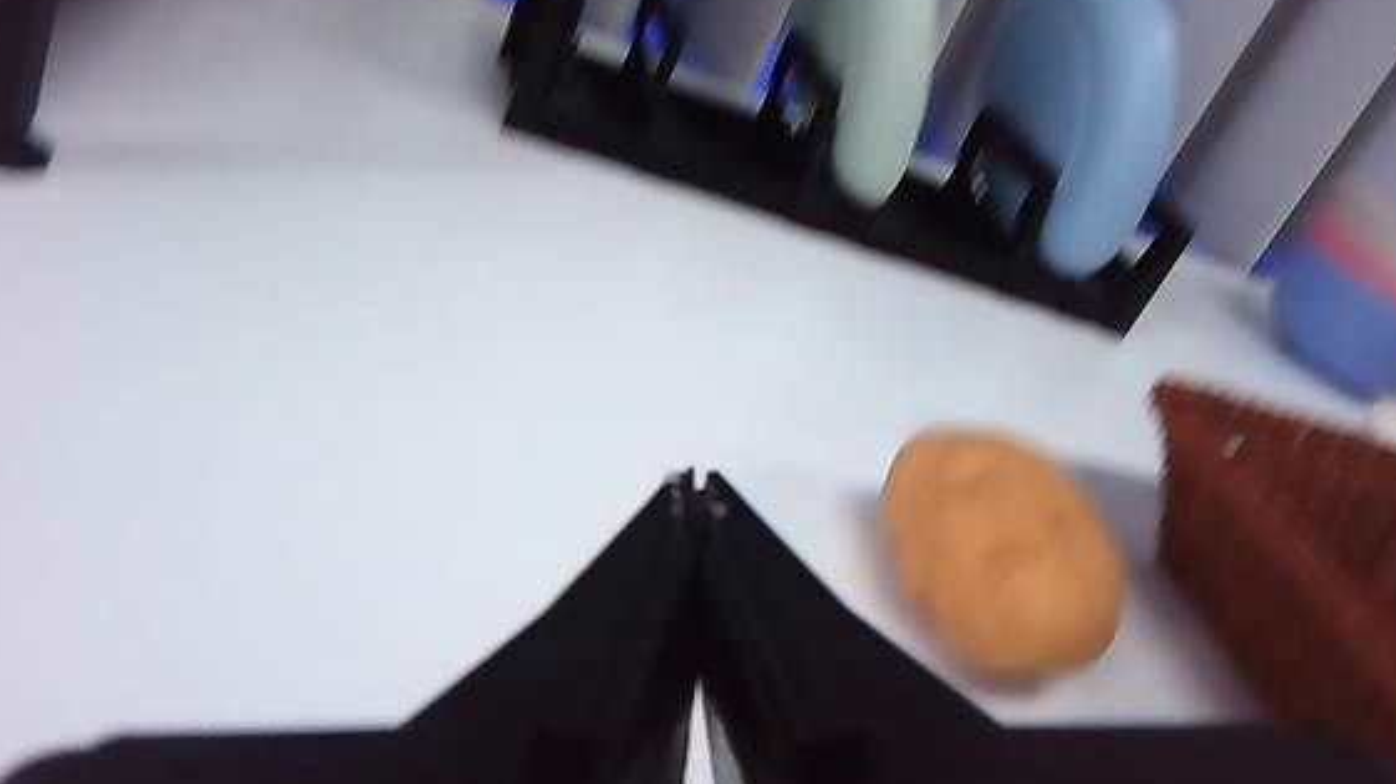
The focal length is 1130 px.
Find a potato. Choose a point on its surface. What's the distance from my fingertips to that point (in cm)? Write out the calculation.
Where the fingertips would meet: at (695, 511), depth ≈ 13.3 cm
Potato: at (1004, 551), depth ≈ 33.0 cm
Ahead = object depth - fingertip depth = 33.0 - 13.3 = 19.7 cm
Right of the fingertips ≈ 9.0 cm
Down from the fingertips ≈ 5.1 cm
Distance = sqrt(ahead^2 + right^2 + down^2) = sqrt(19.7^2 + 9.0^2 + 5.1^2) = 22.3 cm
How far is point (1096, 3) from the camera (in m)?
0.613
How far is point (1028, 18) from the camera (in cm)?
69.3
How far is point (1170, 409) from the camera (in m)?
0.459
